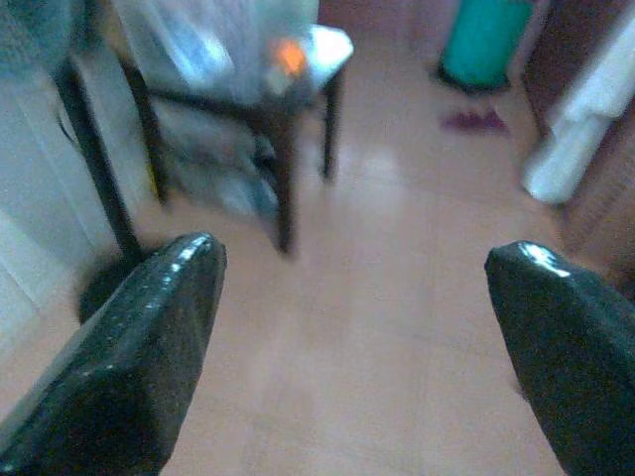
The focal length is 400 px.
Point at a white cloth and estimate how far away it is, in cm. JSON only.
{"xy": [598, 96], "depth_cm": 97.7}
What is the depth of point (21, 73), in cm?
44.3
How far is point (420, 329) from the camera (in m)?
0.898
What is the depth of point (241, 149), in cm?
101.2
